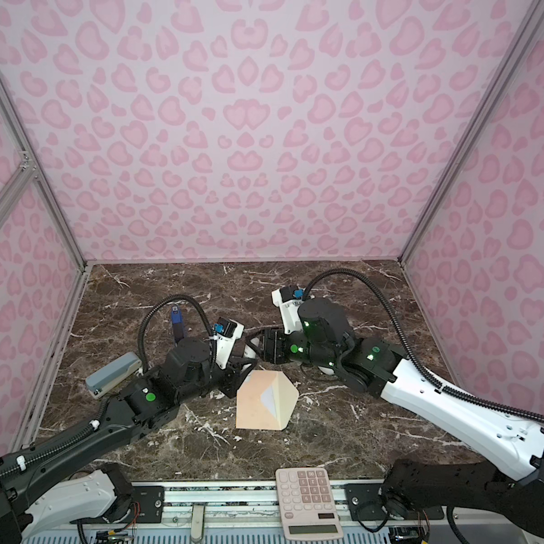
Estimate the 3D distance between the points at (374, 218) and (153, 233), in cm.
74.6
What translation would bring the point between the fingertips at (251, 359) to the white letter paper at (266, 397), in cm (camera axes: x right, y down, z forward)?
5.4, 13.9, 17.8
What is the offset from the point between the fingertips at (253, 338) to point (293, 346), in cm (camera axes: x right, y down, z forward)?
6.5, -0.2, -10.7
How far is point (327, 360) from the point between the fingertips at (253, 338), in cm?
19.3
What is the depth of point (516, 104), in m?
0.795
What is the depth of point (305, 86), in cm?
84.2
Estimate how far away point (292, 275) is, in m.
1.185
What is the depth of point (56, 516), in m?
0.529
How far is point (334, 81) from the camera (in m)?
0.834
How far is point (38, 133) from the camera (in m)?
0.908
